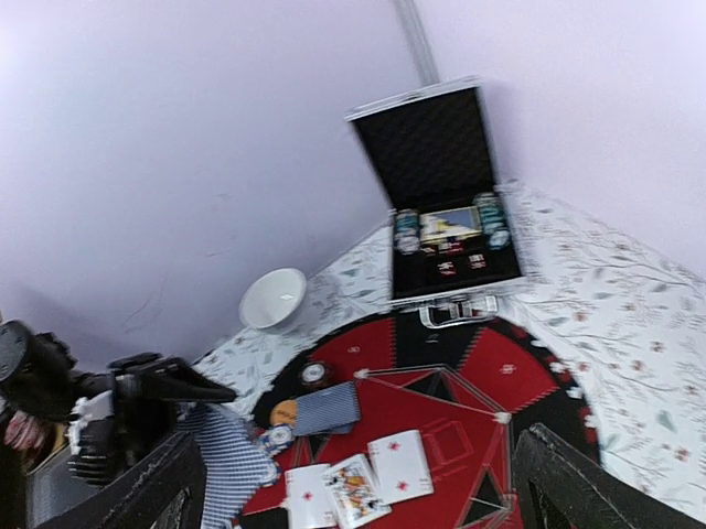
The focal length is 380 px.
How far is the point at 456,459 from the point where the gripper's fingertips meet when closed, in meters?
0.356

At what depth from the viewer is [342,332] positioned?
573 millimetres

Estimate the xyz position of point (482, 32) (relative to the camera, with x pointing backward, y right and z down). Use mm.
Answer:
(-484, 197, -355)

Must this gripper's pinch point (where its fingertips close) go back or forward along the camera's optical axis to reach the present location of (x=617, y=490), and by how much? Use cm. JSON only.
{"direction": "back", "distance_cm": 4.0}

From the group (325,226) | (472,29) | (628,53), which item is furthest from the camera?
(325,226)

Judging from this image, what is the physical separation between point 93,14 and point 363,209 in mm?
597

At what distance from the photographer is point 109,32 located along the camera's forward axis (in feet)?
1.253

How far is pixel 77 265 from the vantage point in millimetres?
517

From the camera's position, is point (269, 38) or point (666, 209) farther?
point (269, 38)

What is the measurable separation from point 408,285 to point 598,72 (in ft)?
1.337

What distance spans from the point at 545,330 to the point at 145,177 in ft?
2.047

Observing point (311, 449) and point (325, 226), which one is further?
point (325, 226)

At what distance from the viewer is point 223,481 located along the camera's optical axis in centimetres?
19.8

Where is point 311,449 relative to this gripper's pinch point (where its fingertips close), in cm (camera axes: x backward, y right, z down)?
(-36.2, -5.9, 19.6)

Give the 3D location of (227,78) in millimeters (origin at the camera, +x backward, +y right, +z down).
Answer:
(-505, -194, -280)

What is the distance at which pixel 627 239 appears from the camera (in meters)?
0.477

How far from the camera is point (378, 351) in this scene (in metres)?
0.526

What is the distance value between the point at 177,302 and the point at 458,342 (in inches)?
19.50

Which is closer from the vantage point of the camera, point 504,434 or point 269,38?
point 504,434

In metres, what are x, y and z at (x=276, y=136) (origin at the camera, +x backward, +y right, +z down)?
(-0.591, -0.130, -0.209)

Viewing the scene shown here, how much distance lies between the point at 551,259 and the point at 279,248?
18.65 inches

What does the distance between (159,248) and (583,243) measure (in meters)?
0.689

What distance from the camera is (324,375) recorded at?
502 mm

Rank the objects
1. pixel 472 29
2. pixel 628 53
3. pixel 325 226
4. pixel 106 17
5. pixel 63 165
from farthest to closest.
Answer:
pixel 325 226 > pixel 472 29 > pixel 63 165 > pixel 106 17 > pixel 628 53

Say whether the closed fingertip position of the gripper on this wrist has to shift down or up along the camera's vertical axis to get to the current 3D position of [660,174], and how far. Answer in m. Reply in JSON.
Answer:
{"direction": "up", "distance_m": 0.167}

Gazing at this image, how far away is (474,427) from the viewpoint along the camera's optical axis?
400 mm

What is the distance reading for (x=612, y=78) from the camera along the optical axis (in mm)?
351
